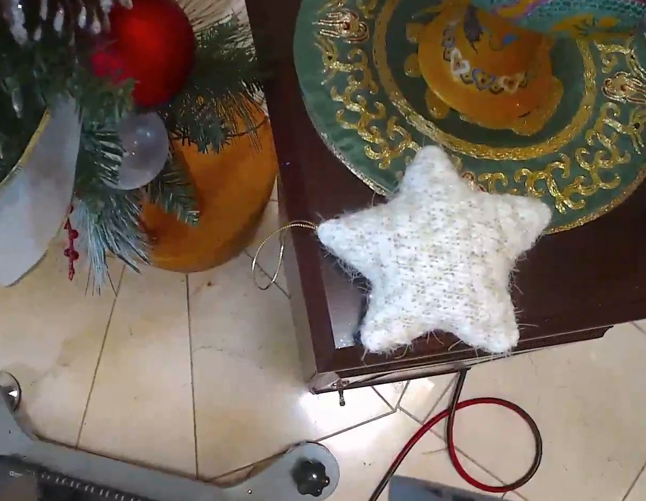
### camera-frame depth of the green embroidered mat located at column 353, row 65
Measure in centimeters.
approximately 36.8 cm

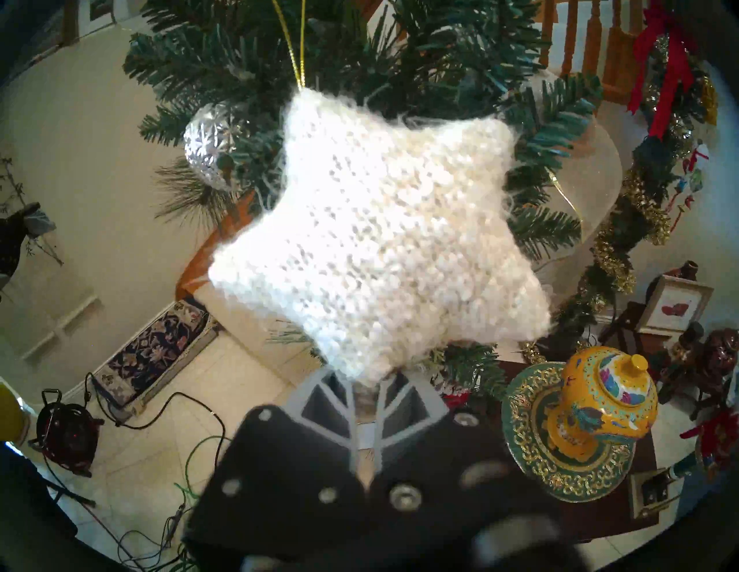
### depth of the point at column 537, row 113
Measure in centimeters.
approximately 15.2 cm

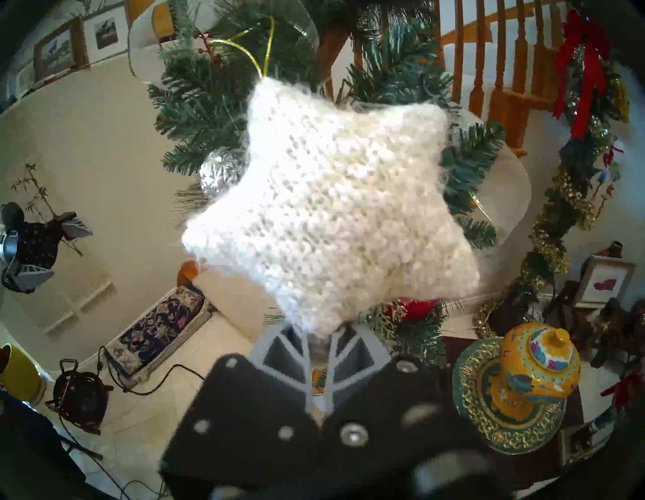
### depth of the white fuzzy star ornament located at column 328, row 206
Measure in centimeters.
approximately 8.0 cm

